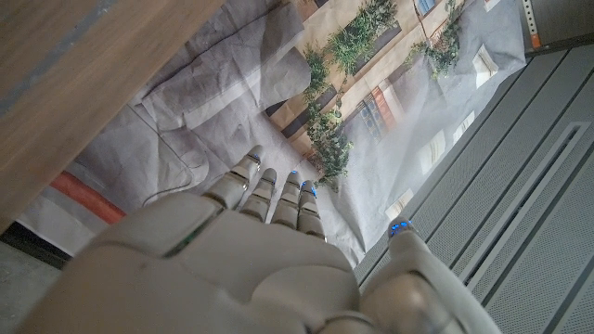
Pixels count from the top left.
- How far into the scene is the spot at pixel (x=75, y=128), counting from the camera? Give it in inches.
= 14.4
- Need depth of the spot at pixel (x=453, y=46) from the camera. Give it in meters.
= 0.701
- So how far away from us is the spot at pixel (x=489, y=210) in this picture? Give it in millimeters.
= 1297
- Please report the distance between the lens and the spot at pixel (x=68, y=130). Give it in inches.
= 13.9
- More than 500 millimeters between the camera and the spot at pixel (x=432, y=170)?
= yes
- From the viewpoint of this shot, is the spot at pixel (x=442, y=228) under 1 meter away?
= no
